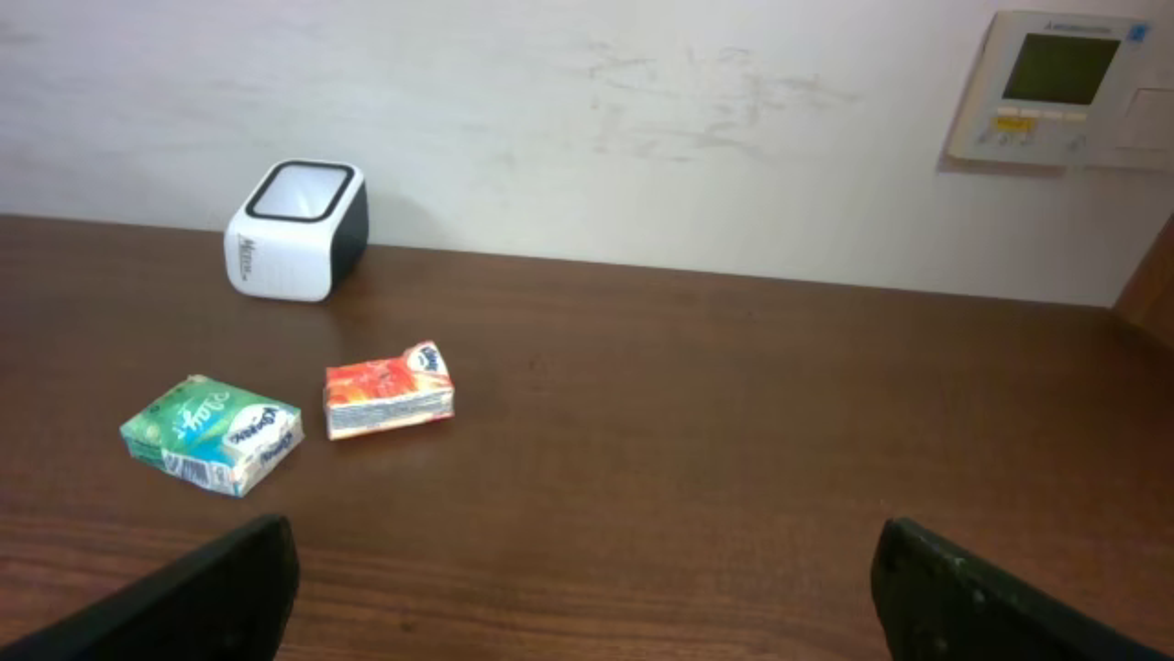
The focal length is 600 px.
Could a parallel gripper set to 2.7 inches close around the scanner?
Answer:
No.
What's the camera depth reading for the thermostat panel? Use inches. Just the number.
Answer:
20.7
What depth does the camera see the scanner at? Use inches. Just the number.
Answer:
19.0
